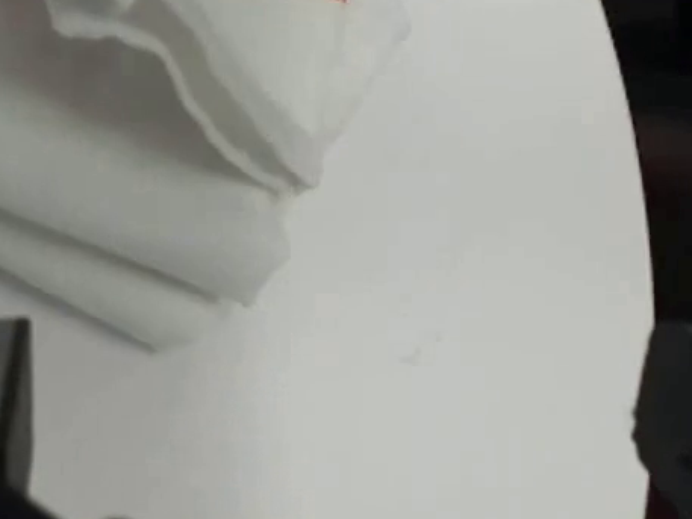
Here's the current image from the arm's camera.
| larger camera distance the cloth at <90, 129> or the point at <173, 294> | The point at <173, 294> |
| nearest to cam (the point at <114, 150>|the point at <358, 504>) | The point at <114, 150> |
| viewer distance to the point at <344, 168> | 43.2 centimetres |
| nearer of the point at <173, 359> and the point at <595, 279> | The point at <173, 359> |
| spatial distance the point at <358, 504> to the cloth at <90, 129> | 20.3 centimetres |
| the point at <176, 49> to the point at <595, 279> straight line | 27.6 centimetres |
